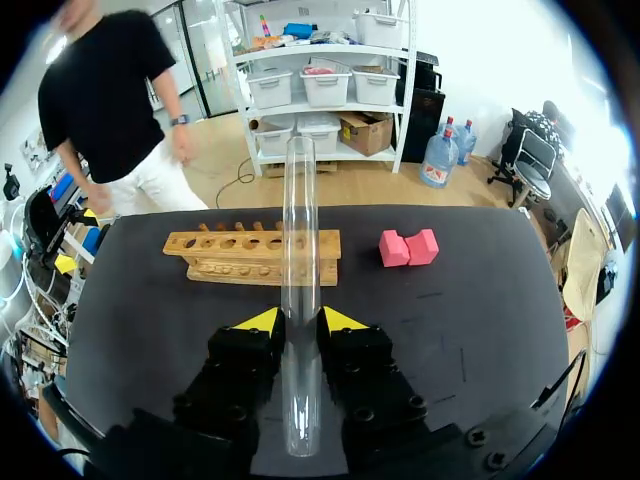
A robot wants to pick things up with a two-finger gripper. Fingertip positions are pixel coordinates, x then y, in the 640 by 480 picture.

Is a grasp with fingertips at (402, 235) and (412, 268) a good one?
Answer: Yes

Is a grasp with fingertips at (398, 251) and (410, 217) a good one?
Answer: No

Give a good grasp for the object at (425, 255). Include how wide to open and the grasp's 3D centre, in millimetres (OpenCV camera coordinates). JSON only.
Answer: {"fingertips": [[402, 235], [409, 269]], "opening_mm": 62, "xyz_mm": [155, 30, 306]}

